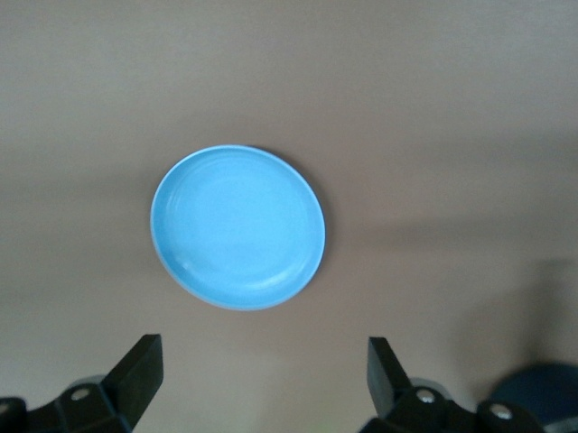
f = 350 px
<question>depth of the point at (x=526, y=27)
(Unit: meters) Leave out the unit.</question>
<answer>0.320</answer>
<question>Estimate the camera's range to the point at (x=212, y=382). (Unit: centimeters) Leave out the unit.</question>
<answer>50.8</answer>
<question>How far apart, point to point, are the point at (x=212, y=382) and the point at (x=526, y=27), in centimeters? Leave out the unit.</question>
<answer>56.5</answer>
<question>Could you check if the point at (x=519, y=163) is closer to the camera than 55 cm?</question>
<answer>Yes.</answer>
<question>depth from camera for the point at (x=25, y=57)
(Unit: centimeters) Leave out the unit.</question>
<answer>36.9</answer>
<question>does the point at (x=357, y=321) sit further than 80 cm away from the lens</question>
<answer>No.</answer>
